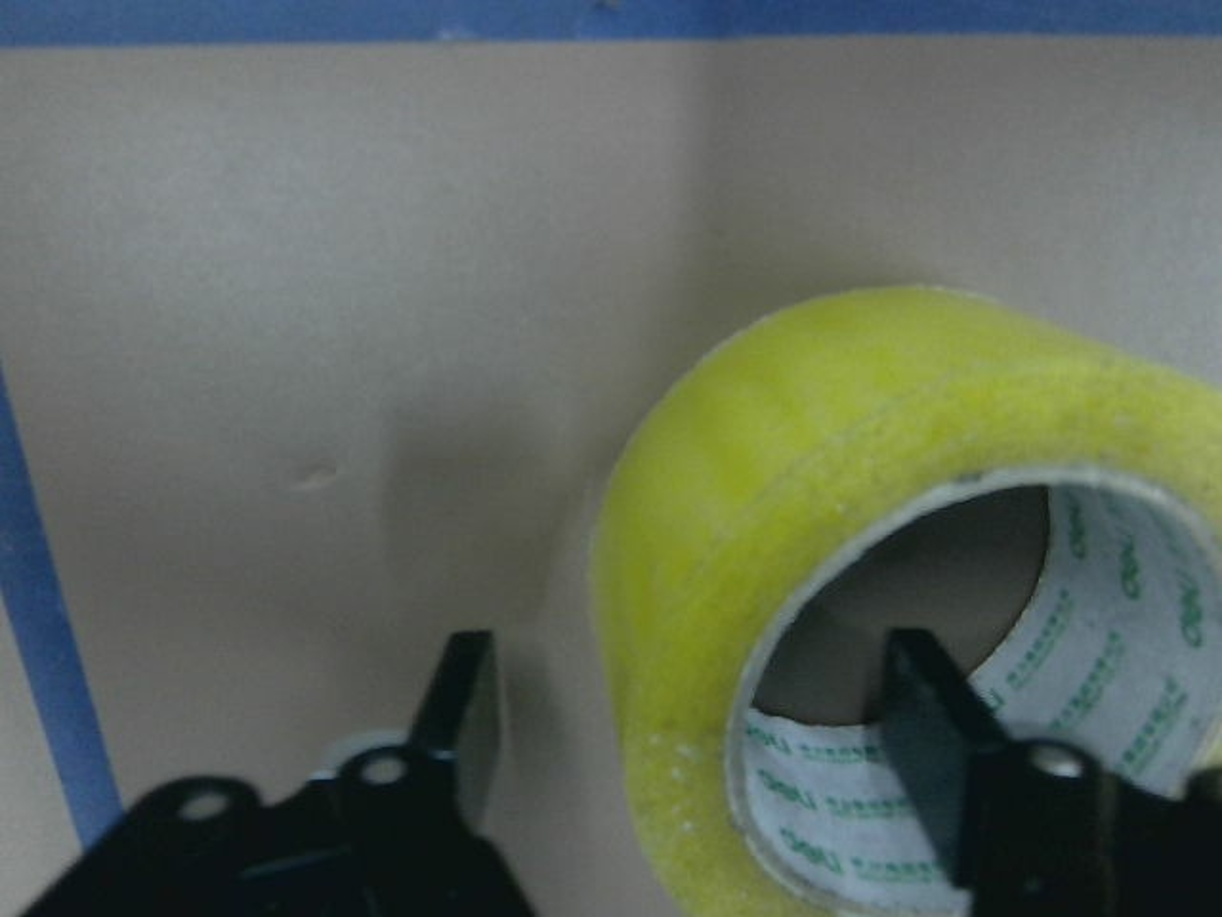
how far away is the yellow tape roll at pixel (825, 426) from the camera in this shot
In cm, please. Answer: 11.5 centimetres
